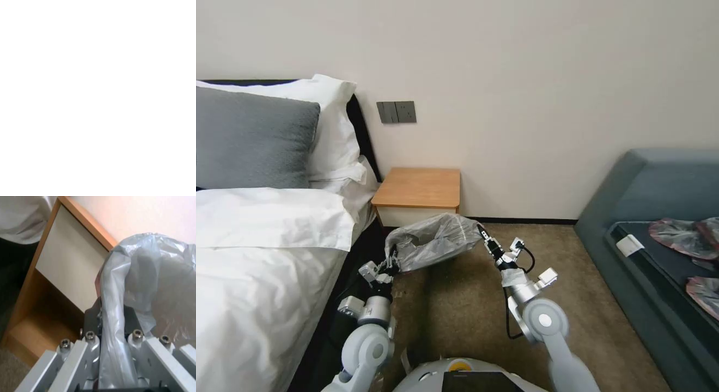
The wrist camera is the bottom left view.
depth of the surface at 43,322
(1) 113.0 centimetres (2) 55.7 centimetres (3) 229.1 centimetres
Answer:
2
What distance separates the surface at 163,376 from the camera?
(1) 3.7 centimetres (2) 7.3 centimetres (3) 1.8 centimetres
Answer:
2
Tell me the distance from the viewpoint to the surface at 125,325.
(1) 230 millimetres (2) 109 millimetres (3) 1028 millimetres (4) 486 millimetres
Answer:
2
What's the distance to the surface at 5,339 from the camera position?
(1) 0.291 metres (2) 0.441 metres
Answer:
2
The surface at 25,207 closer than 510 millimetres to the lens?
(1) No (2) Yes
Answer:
2
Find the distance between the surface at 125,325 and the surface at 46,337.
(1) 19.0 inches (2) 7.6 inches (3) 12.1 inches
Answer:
1
